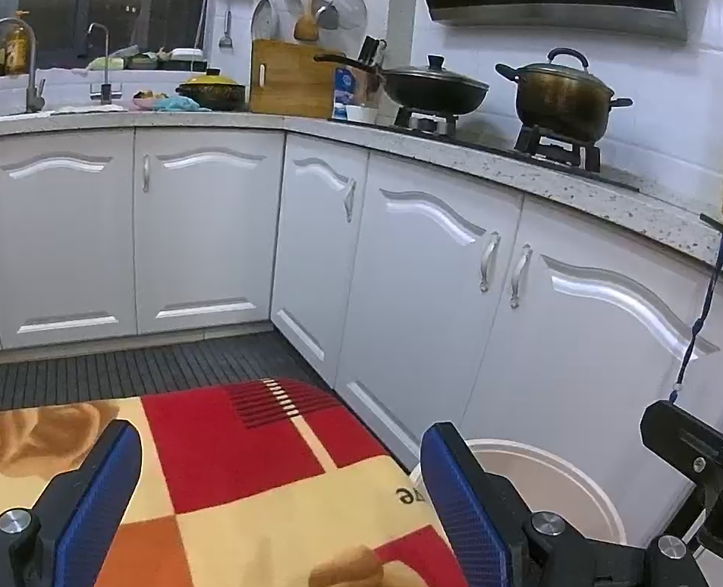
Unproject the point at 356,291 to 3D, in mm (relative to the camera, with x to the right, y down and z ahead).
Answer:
(-13, -5, 1152)

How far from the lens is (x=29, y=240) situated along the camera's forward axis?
1.065 meters

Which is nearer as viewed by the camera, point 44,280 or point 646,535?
point 646,535

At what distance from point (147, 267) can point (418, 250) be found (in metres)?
0.841

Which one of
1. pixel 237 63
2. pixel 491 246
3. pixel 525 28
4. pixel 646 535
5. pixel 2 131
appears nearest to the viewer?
pixel 646 535

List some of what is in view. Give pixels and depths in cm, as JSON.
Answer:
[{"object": "dark ribbed mat", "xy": [75, 372], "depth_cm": 120.0}, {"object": "blanket", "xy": [272, 539], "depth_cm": 28.5}]

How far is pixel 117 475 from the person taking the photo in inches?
3.62

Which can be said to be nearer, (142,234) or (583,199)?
(583,199)

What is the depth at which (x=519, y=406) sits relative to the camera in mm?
753

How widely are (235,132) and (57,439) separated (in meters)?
1.165

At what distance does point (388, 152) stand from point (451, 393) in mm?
521

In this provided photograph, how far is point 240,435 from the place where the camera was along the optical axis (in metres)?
0.383

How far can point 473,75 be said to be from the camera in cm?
143.7

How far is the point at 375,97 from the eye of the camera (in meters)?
1.611

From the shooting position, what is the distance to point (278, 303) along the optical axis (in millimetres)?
1557

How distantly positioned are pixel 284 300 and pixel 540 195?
0.986 metres

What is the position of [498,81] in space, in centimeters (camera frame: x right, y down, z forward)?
(46.3, -67.9, 136.2)

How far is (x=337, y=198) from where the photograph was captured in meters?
1.182
